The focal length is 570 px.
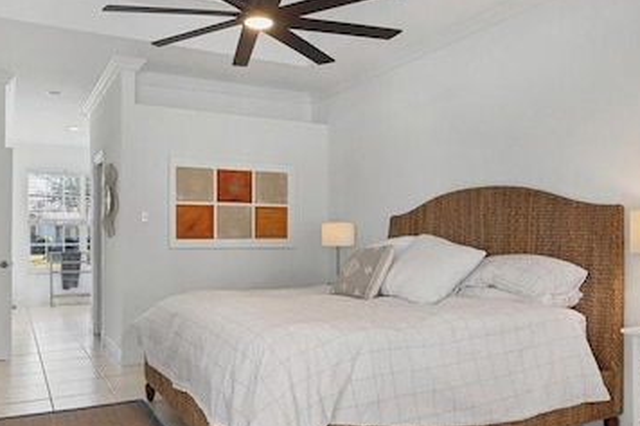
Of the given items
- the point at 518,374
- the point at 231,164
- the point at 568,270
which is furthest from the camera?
the point at 231,164

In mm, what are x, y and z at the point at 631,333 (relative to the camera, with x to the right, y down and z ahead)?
(1543, 604, 2861)

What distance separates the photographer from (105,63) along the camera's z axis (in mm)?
5143

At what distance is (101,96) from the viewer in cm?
604

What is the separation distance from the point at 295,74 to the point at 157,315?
3.05m

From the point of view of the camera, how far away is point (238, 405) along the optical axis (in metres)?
2.16

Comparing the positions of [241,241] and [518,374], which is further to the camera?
[241,241]

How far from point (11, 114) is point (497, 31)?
6074 mm

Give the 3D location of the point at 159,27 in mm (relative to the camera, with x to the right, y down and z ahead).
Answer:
(-1308, -1487, 4600)

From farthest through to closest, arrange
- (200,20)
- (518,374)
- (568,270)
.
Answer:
(200,20), (568,270), (518,374)

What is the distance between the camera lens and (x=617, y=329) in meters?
3.22

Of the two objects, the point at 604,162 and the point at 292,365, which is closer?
the point at 292,365

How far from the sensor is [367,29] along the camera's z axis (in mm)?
2960

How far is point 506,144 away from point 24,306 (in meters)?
8.51

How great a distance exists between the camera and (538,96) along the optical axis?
12.5 feet

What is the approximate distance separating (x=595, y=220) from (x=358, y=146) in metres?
2.67

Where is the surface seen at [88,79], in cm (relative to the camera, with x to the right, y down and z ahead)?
(-233, -133, 566)

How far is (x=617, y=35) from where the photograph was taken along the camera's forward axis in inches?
133

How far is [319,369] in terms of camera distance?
2.21 metres

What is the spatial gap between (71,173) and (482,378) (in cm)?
918

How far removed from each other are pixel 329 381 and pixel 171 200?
3.43 metres

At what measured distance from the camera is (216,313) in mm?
2785
